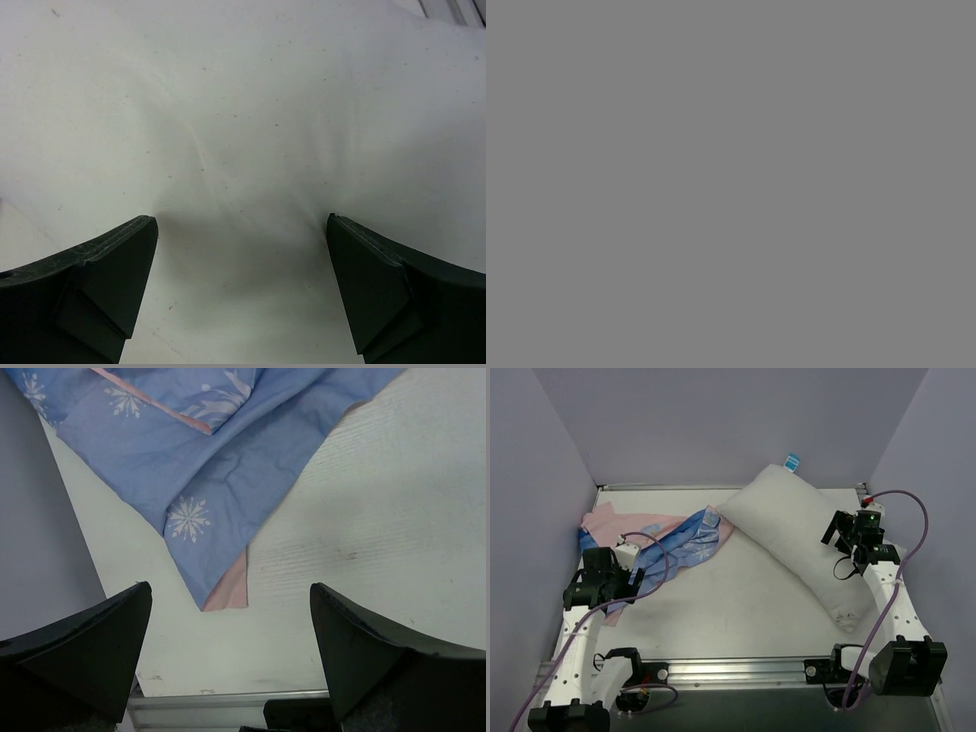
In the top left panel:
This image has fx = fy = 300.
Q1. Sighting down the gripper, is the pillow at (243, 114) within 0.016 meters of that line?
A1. No

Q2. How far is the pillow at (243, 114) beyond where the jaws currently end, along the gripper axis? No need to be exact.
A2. About 0.03 meters, forward only.

